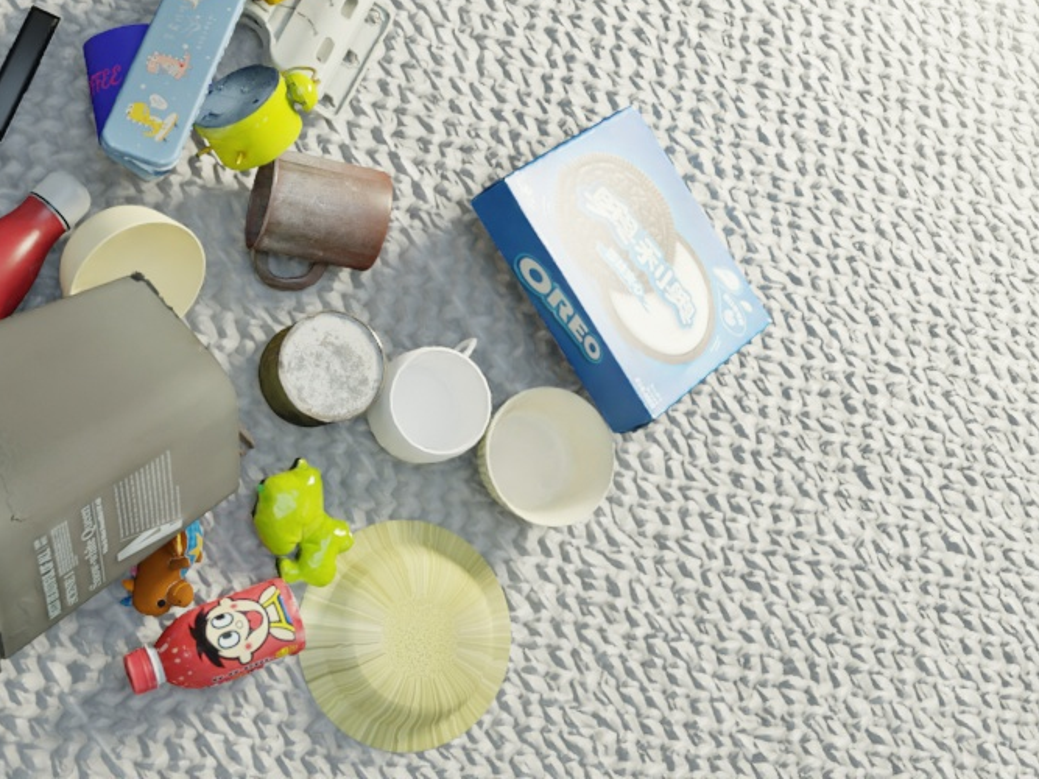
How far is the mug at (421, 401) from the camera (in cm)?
119.7
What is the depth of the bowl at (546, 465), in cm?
121.1
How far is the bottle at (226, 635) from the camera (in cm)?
111.2
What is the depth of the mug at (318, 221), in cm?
120.2
